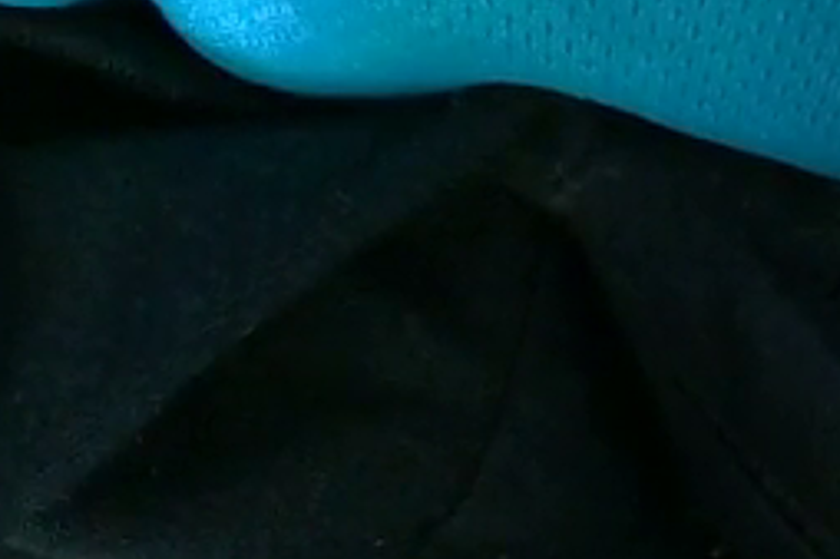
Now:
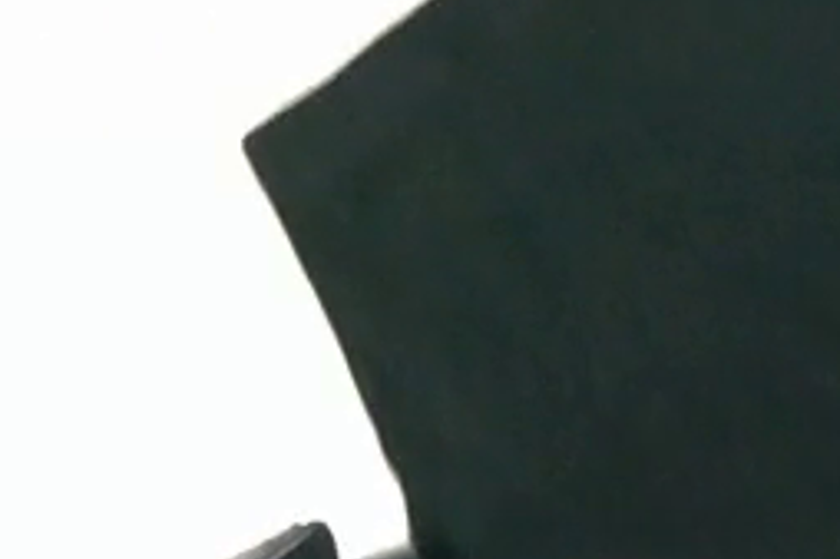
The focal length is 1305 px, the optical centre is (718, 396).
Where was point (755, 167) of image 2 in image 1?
out of view
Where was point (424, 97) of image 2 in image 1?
out of view
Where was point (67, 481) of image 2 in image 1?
out of view
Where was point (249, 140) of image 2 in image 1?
out of view
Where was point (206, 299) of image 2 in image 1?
out of view
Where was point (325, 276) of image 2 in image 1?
out of view
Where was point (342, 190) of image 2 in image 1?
out of view
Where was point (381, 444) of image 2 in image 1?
out of view
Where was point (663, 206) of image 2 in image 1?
out of view
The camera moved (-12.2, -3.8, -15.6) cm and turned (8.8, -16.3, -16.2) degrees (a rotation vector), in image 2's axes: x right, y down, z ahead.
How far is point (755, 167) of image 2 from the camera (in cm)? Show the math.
In image 1: out of view, so can't triangulate
Depth by eye ≈ 29.5 cm
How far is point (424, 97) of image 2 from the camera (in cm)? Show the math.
In image 1: out of view, so can't triangulate
Depth by eye ≈ 31.7 cm
